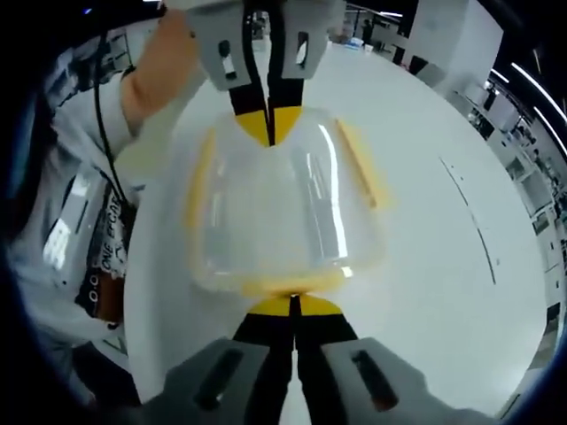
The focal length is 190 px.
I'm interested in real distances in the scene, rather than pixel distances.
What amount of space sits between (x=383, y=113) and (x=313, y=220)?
35.7 cm

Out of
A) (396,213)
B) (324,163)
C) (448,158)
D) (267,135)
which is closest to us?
(267,135)

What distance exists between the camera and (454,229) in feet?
0.71

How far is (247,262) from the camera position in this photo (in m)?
0.18

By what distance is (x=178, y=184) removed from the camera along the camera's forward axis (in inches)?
8.96

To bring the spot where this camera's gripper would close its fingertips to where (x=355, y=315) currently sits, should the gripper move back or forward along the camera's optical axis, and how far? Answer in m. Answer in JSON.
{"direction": "forward", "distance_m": 0.031}

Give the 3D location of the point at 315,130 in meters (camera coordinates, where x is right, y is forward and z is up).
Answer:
(0.038, 0.301, 0.144)

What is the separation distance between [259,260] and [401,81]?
1.01 m

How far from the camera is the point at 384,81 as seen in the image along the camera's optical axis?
1.811 feet

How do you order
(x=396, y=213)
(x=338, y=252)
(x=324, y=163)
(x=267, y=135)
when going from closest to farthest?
(x=267, y=135) → (x=338, y=252) → (x=396, y=213) → (x=324, y=163)

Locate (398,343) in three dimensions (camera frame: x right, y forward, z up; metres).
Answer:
(0.111, 0.140, -0.139)

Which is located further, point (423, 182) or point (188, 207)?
point (423, 182)

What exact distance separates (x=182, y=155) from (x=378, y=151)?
1.086 feet

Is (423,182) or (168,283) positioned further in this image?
(423,182)

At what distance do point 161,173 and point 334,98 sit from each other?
1.325ft

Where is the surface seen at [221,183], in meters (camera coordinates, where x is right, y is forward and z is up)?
(-0.095, 0.230, 0.039)

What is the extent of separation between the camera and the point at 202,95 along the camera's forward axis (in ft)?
1.27

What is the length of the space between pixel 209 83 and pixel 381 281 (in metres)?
0.66

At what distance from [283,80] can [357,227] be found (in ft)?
0.56

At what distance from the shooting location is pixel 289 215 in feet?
0.70

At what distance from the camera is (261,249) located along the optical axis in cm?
18.9

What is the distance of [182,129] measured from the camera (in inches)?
11.78

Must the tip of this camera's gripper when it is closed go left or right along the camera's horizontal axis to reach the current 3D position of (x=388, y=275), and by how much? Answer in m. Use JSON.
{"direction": "right", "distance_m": 0.094}

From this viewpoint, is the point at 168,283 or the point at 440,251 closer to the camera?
the point at 168,283

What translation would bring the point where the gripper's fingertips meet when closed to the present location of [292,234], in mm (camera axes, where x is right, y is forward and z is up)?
(-13, 73, 33)

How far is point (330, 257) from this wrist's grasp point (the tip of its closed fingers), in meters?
0.07

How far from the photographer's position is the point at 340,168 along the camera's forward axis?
256 mm
